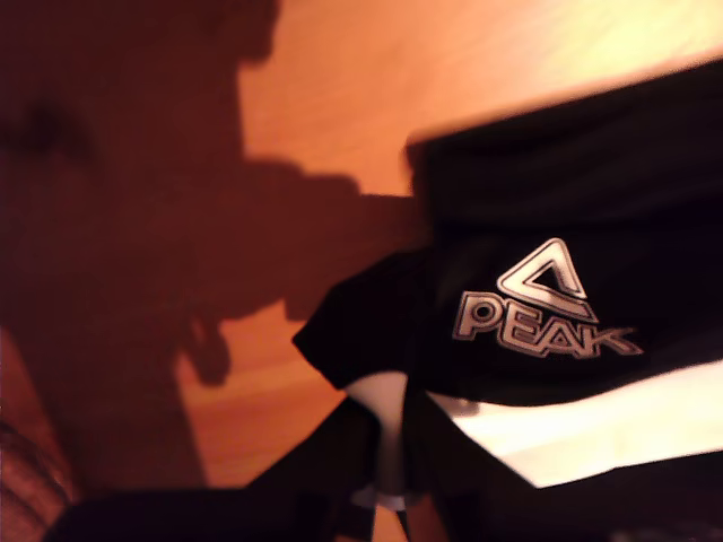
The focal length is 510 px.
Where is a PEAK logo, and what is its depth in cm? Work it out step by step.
Location: (486, 311)
Edges: (547, 242), (547, 355)
Span in the image = 355 - 242 = 113 px
Physical span ≈ 3.9 cm
Depth = focal length × physical span / span in the image = 510 × 3.9 / 113 = 17.6 cm
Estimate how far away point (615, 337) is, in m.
0.173
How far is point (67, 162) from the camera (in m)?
0.203
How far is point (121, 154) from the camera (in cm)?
19.9
